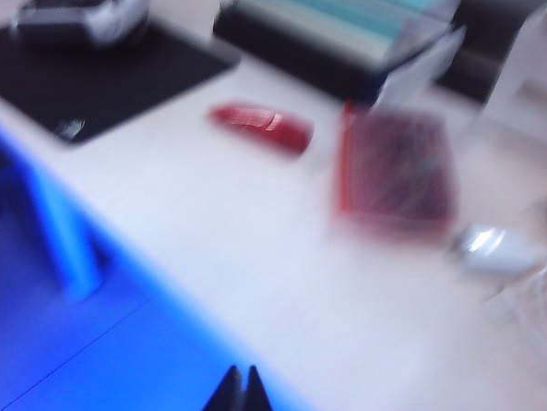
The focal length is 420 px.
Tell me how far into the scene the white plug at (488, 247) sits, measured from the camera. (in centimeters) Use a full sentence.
Along the camera's viewing axis, the white plug at (488, 247) is 35.0 cm out.

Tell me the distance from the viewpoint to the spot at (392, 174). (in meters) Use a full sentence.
The spot at (392, 174) appears at a camera distance of 0.394 m.

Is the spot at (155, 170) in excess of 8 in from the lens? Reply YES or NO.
YES

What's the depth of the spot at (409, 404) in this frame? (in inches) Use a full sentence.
From where the picture was taken, the spot at (409, 404) is about 11.0 in away.

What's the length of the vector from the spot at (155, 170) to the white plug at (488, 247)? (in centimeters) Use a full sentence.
In the real scene, the spot at (155, 170) and the white plug at (488, 247) are separated by 31.4 cm, point to point.

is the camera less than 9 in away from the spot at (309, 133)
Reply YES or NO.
NO

